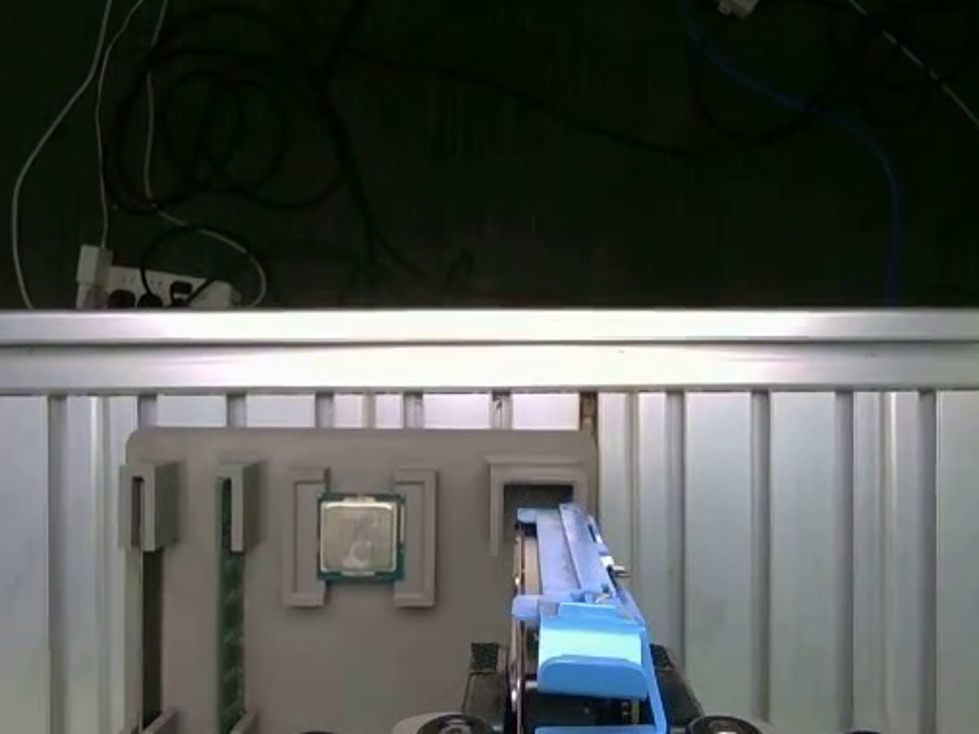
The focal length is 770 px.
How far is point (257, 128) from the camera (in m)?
1.166
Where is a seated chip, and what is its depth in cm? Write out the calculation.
Pixel: (362, 526)
Opposite edges: (319, 537), (402, 537)
Apparent span = 402 - 319 = 83 px
Actual span ≈ 3.5 cm
Distance from the camera = focal length · actual span / apparent span = 770 · 3.5 / 83 = 32.5 cm
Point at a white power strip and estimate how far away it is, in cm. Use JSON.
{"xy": [99, 279], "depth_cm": 113.3}
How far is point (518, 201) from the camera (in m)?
1.180
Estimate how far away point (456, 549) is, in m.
0.335
